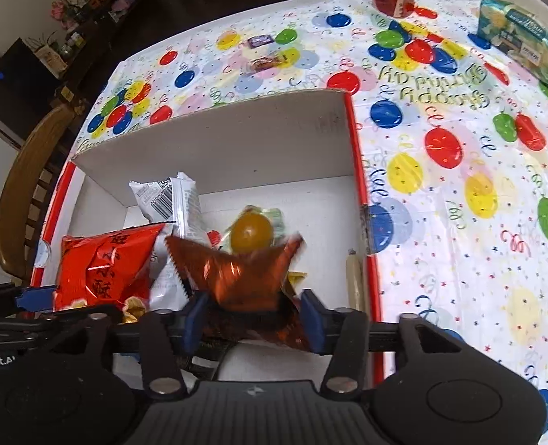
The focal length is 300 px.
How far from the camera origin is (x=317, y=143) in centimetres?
25.1

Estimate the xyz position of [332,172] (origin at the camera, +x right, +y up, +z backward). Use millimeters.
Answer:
(57, 48, -286)

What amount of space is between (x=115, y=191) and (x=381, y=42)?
41.8 cm

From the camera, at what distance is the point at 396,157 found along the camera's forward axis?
0.284m

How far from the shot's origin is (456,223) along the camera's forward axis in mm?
240

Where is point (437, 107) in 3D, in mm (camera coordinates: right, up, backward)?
(191, 132, -294)

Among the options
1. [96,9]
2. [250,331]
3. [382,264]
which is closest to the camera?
[250,331]

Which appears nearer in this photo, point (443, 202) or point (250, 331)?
point (250, 331)

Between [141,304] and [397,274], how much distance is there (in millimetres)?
202

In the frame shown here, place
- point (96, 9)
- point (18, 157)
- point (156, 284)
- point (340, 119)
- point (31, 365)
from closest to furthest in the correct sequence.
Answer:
point (31, 365), point (156, 284), point (340, 119), point (18, 157), point (96, 9)

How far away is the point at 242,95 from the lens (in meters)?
0.384

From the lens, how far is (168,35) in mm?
2125

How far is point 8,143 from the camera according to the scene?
4.539ft

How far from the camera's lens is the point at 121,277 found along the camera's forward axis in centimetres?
17.3

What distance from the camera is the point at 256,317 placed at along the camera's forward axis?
0.130 meters

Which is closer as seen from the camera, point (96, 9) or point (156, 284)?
point (156, 284)

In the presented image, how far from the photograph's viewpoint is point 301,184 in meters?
0.299

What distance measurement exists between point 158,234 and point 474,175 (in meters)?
0.292

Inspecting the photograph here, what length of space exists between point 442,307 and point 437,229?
0.229 feet

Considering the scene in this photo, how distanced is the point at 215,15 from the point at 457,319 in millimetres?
2676

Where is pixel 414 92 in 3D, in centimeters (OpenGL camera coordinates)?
(17.2, 15.6, -31.2)

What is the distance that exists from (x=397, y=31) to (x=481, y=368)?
47.4 cm

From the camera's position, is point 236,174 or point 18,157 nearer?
point 236,174
